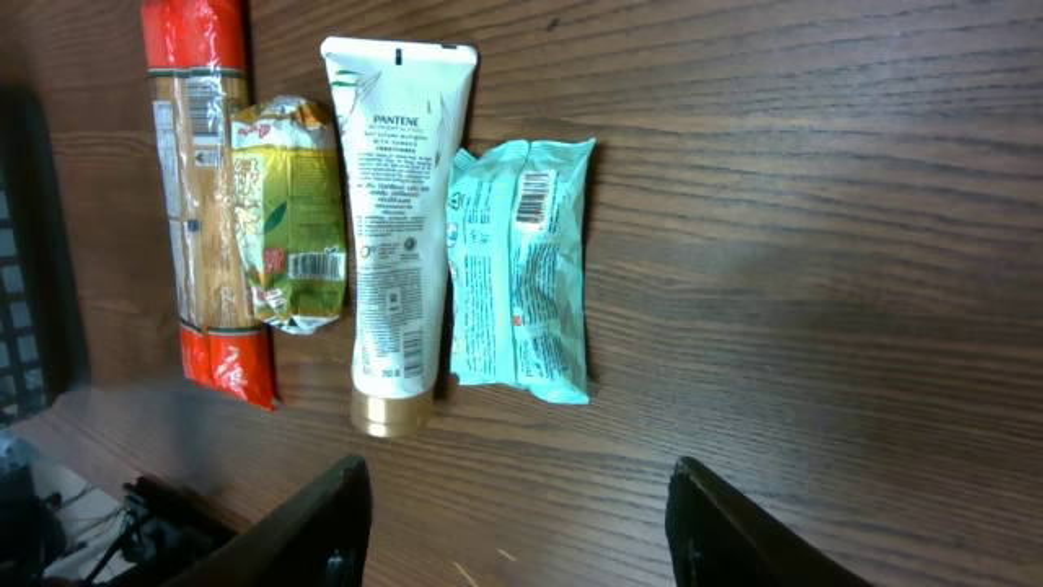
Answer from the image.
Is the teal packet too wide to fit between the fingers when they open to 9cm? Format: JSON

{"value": false}

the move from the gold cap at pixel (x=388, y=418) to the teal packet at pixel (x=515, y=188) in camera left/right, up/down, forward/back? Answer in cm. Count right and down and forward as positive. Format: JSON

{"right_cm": 7.1, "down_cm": -11.8, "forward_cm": -4.8}

